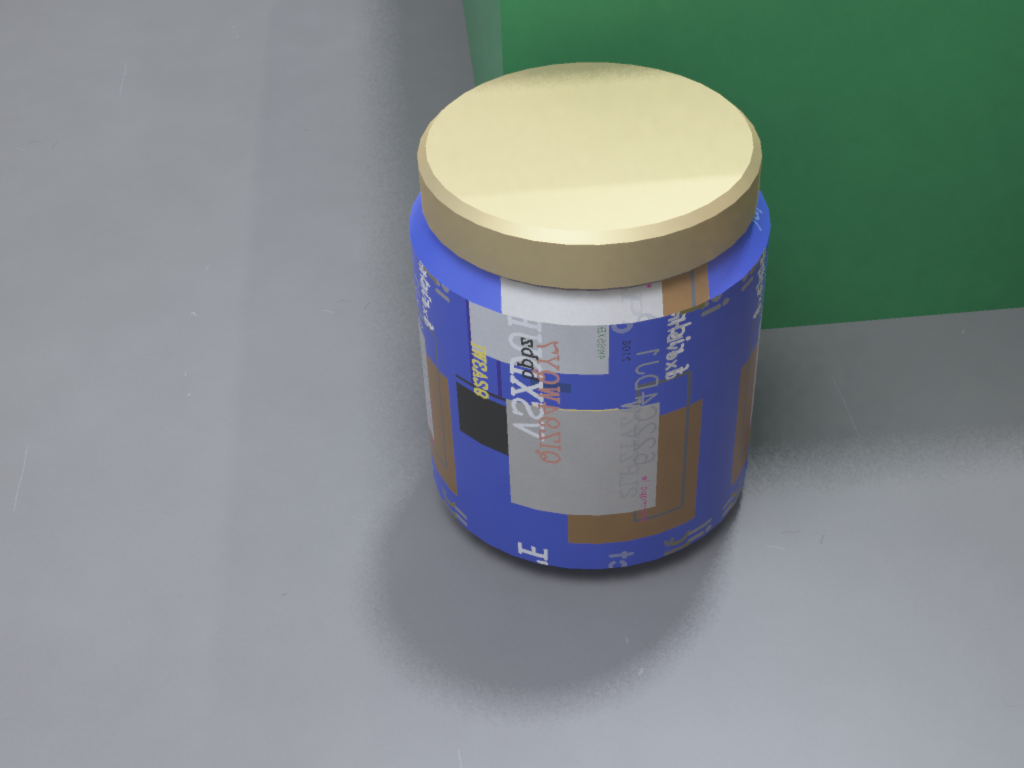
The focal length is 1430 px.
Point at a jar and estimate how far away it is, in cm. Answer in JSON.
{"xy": [589, 309], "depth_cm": 29.7}
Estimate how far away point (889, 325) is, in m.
0.42
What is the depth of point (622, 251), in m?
0.29
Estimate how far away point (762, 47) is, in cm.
36.3
